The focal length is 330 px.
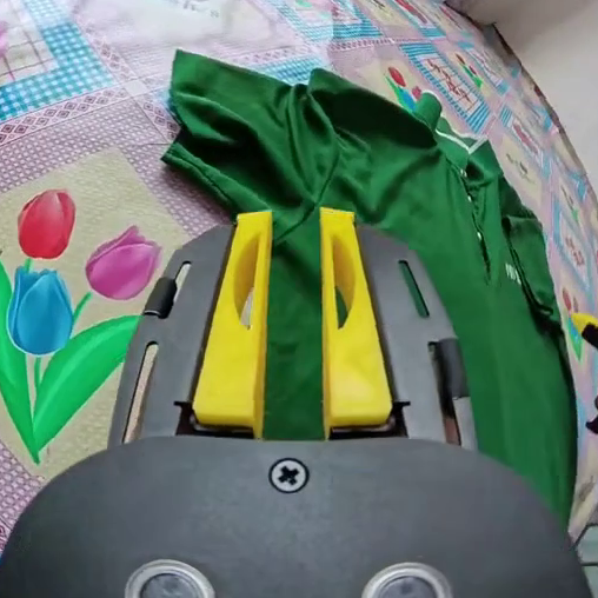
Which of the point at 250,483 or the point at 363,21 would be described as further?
the point at 363,21

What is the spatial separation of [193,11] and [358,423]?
1.513 feet

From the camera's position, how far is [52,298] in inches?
7.01

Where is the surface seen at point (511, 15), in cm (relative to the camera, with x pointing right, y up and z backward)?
(125.5, 152.8, -118.5)

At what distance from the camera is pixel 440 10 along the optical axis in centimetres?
98.0

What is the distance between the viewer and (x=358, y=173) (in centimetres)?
33.9

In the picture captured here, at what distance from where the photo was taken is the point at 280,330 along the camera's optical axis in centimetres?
24.9

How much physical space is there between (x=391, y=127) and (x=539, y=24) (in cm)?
178.2

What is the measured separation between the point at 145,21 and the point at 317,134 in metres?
0.240

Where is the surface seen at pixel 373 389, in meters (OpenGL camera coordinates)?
(0.016, -0.020, -0.073)

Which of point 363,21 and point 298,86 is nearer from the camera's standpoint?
point 298,86

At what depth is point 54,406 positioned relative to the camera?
0.165m

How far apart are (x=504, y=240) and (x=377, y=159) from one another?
0.288m

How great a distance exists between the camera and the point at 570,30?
3.030 ft

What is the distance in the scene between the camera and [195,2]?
0.300m

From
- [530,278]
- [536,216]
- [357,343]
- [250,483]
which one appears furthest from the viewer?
[536,216]

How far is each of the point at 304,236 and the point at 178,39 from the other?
10.41 inches

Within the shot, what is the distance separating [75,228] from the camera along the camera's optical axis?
194 millimetres

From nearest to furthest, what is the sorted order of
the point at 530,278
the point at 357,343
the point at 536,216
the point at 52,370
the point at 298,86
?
the point at 357,343, the point at 52,370, the point at 298,86, the point at 530,278, the point at 536,216

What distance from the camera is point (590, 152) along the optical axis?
41.02 inches

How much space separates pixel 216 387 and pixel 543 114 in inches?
70.51

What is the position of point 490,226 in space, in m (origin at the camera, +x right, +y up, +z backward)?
(0.303, 0.102, -0.465)

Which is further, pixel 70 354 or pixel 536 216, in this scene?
pixel 536 216
